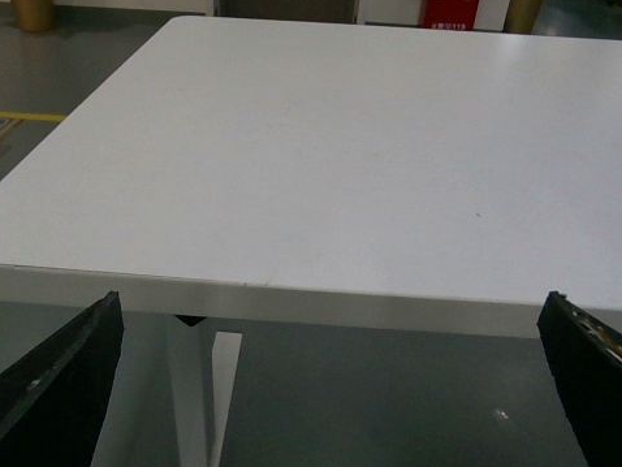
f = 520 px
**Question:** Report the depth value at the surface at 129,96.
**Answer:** 48.1 cm.

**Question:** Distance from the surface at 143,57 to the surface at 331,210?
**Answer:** 38.7 cm.

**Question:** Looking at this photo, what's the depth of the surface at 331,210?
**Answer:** 33.1 cm.

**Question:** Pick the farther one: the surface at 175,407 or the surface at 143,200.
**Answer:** The surface at 175,407.

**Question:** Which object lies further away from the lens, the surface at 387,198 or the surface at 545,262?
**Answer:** The surface at 387,198.

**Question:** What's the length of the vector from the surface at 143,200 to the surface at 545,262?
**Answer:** 24.3 cm.

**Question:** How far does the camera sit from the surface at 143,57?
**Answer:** 59.3 cm.

